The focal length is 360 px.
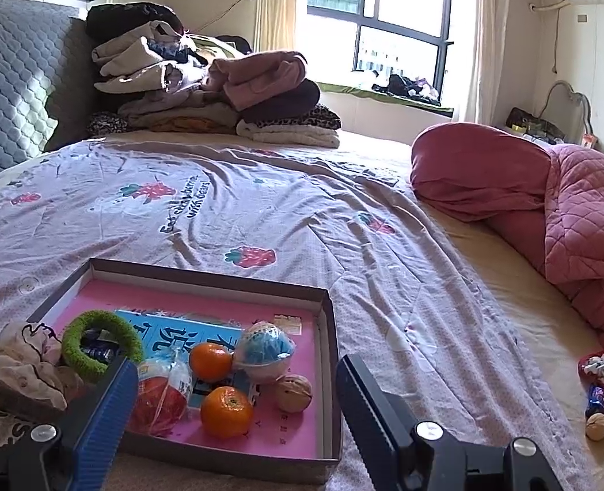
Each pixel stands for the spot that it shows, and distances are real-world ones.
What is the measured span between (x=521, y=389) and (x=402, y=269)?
0.267 m

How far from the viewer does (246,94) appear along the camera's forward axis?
1.168 m

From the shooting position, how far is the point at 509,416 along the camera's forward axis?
0.289 meters

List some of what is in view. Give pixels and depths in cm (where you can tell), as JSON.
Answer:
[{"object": "blue-and-white ball", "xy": [264, 350], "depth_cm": 27.1}, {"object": "crumpled cream cloth", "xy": [30, 373], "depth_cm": 19.3}, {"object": "walnut", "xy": [293, 391], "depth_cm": 26.8}, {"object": "pink floor", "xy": [303, 430], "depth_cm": 26.0}, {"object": "scrunchie", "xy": [603, 367]}, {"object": "rolled pink quilt", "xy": [588, 234]}]

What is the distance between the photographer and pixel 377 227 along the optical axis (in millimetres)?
648

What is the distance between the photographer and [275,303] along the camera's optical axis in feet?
1.348

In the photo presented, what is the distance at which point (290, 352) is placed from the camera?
28.3 cm

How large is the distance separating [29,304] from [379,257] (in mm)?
500

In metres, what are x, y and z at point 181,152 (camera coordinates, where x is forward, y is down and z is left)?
(0.908, -0.260, 0.324)

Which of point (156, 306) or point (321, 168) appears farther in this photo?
point (321, 168)

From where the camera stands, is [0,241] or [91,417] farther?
[0,241]

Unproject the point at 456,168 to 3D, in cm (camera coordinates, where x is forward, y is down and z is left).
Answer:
(80.4, -19.0, -38.8)

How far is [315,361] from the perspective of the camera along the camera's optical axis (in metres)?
0.337

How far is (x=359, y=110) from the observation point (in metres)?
2.740

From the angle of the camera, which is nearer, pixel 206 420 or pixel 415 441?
pixel 415 441

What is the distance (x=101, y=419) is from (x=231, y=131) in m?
1.310

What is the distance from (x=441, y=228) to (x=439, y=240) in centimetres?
12.4

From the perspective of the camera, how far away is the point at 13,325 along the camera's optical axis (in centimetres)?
22.2
